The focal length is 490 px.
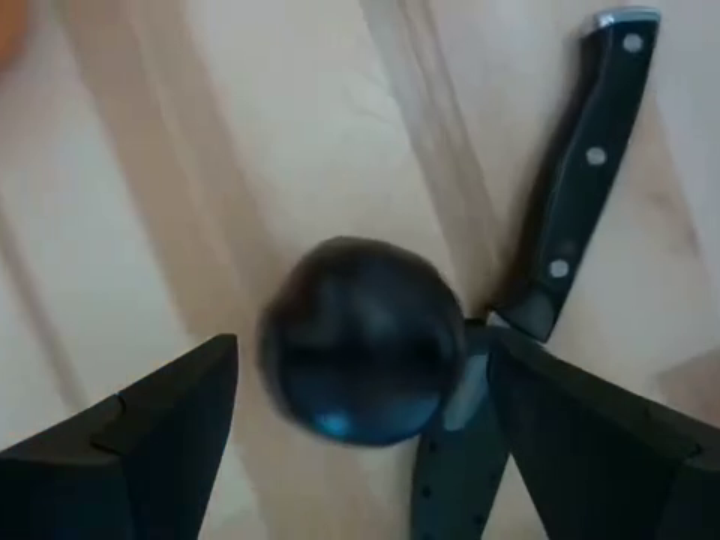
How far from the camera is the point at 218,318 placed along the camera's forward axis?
0.489ft

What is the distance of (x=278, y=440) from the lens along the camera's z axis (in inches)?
6.10

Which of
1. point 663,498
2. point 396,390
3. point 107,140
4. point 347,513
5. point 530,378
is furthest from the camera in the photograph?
point 347,513

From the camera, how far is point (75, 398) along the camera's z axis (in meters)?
0.14

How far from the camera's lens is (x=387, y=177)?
0.16m

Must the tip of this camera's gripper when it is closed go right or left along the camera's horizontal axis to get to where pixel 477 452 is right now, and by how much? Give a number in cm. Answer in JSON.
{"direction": "right", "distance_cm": 3.4}

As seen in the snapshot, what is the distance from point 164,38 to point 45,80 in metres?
0.04

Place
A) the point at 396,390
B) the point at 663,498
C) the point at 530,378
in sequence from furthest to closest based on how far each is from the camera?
the point at 396,390 > the point at 530,378 > the point at 663,498

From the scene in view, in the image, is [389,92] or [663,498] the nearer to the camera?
[663,498]

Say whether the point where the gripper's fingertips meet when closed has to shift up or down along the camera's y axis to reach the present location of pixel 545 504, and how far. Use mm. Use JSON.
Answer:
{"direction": "down", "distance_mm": 22}

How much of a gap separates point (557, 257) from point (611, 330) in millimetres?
41

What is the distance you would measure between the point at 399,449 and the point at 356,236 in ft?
0.24

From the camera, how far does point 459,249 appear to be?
162mm

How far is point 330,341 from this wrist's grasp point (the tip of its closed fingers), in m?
0.009

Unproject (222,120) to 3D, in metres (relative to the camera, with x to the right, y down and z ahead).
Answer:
(-0.042, -0.046, 0.146)

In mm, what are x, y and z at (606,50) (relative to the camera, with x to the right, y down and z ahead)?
(76, -68, 156)

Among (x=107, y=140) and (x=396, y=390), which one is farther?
(x=107, y=140)

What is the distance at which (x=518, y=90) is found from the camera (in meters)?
0.16

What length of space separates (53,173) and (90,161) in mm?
12

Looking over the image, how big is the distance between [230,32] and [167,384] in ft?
0.38

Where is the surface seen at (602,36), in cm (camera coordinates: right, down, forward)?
(7.5, -7.2, 15.7)

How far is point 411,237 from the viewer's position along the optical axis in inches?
6.26

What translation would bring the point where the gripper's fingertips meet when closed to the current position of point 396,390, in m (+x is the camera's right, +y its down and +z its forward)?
(0.007, 0.008, 0.002)

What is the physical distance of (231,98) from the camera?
14.6 centimetres

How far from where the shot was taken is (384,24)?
0.15 metres

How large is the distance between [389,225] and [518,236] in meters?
0.04
